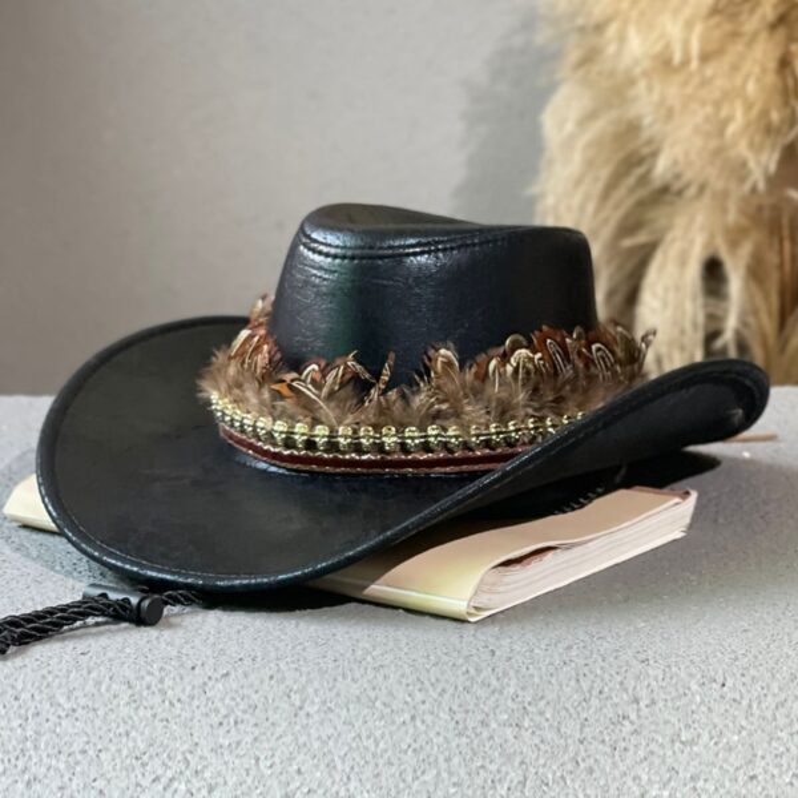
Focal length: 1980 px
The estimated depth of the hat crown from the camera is 0.99 m.
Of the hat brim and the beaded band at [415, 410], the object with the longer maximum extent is the hat brim.
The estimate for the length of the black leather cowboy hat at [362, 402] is 0.36 m.
